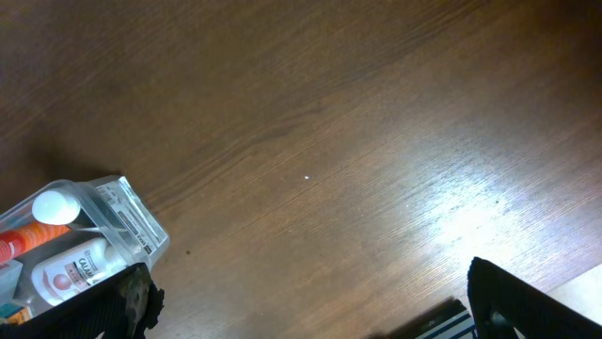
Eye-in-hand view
In this image, is the bottle at (22, 239) less than 70 centimetres from the tips of the fingers?
=> Yep.
